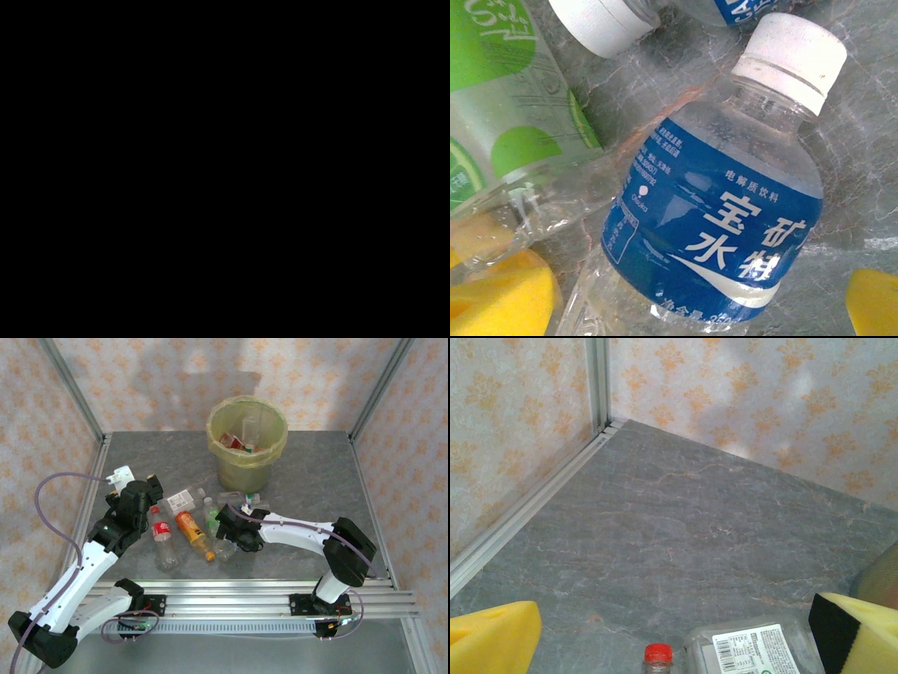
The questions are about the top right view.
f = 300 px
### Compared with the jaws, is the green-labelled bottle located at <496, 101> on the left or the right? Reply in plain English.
To center on the green-labelled bottle located at <496, 101>, the arm must translate left.

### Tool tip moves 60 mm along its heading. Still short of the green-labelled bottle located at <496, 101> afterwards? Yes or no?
No

